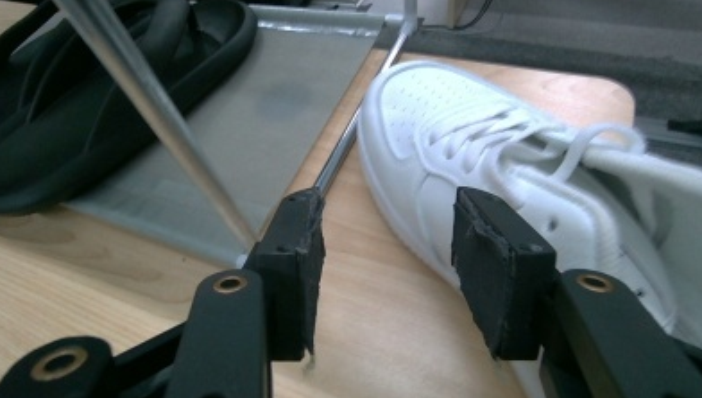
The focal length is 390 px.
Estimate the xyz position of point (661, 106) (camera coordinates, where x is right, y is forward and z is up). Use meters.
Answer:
(0.821, 1.005, 0.243)

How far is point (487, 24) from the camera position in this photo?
132.5cm

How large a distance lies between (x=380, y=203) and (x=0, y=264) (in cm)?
26.9

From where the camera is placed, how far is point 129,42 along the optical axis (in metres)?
0.107

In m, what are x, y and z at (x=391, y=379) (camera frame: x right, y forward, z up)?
(0.020, 0.191, -0.089)

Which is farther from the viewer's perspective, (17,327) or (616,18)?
(616,18)

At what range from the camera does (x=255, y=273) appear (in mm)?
73

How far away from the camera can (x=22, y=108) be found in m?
0.313

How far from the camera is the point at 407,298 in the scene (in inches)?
8.36

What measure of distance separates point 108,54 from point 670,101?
1306 millimetres

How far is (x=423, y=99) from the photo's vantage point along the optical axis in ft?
0.695

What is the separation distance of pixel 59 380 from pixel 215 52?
0.332 meters

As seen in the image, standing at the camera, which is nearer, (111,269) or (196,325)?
(196,325)

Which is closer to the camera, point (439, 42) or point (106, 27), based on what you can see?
point (106, 27)

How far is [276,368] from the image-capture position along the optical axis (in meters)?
0.203

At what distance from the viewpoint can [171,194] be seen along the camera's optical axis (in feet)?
0.912

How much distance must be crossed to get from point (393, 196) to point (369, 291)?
5.6cm
